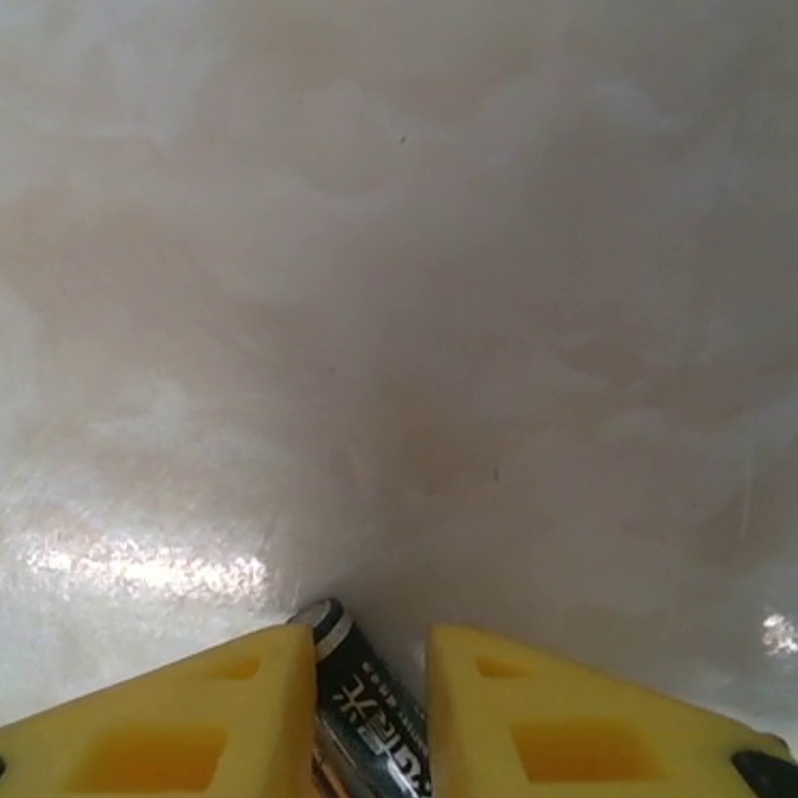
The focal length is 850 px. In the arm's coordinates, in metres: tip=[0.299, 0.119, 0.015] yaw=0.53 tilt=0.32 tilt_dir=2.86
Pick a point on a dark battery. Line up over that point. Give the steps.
Dark battery: pixel (372, 715)
Going straight down, the gripper lands at: (378, 649)
Offset right in the image ≈ 0.000 m
Offset up in the image ≈ -0.008 m
Image right, in the arm's axes = (cos(yaw), sin(yaw)) = (cos(0.53), sin(0.53)) = (0.863, 0.506)
Image up, in the arm's axes = (-sin(yaw), cos(yaw)) = (-0.506, 0.863)
Move = offset right × image right + offset up × image up = 0.000 × (0.863, 0.506) + (-0.008) × (-0.506, 0.863) = (0.004, -0.007) m
Goal = tip + move = (0.299, 0.119) + (0.004, -0.007) = (0.303, 0.112) m
Length of the move = √(0.004² + (-0.007)²) = 0.008 m
Lined up to begin with (within 0.02 m)? 0.008 < 0.02, so yes
